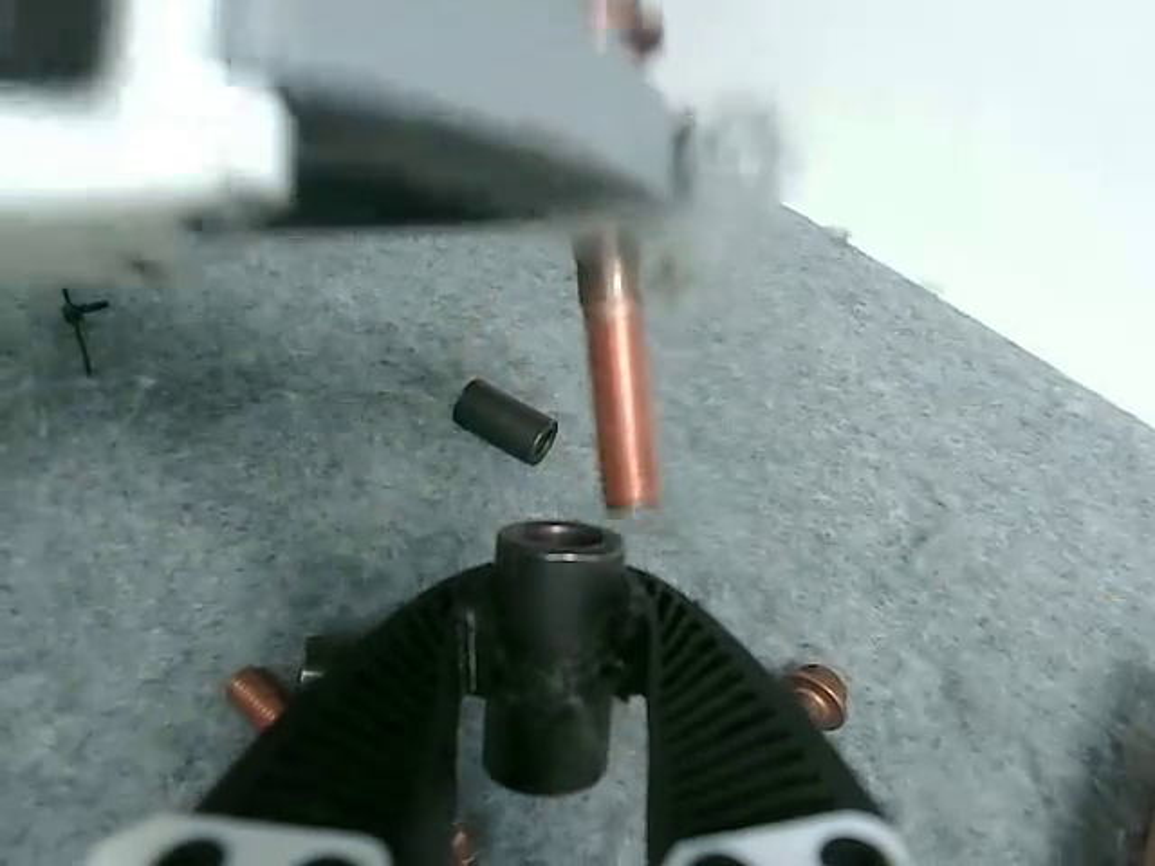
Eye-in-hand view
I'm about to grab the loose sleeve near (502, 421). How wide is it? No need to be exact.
Looks like 2 centimetres.
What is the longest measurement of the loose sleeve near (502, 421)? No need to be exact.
Approximately 4 centimetres.
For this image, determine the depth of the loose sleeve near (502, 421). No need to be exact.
Looks like 28 centimetres.
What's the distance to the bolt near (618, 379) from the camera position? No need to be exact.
Maybe 12 centimetres.
